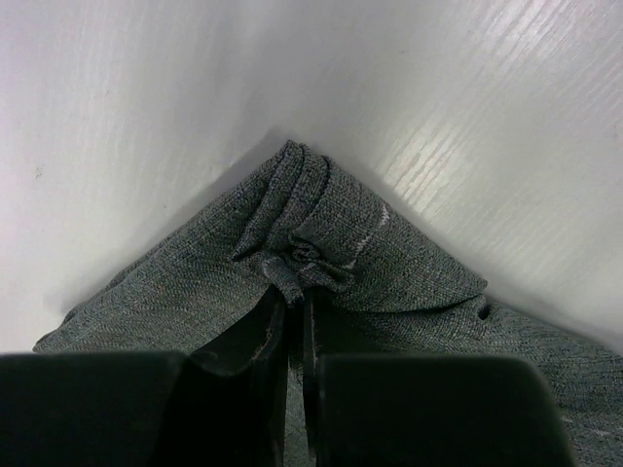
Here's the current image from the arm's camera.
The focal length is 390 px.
### Depth of pixel [268, 163] from the viewer, in mm?
125

### Depth of pixel [120, 62] from the viewer, in mm?
111

### Depth of pixel [563, 397] from the viewer, in mm?
165

### Depth of pixel [371, 324] from the viewer, in mm?
149

